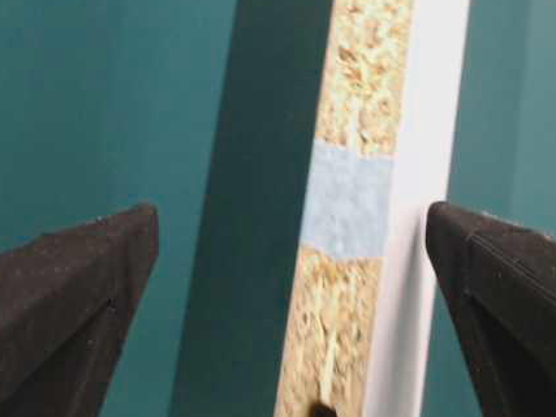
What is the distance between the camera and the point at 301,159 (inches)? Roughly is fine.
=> 7 in.
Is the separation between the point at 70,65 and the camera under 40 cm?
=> Yes.
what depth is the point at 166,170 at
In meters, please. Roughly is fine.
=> 0.20 m.
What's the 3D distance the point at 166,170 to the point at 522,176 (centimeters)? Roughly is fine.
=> 8 cm.
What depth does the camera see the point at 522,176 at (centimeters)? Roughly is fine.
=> 17 cm.
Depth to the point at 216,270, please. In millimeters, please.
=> 190 mm.
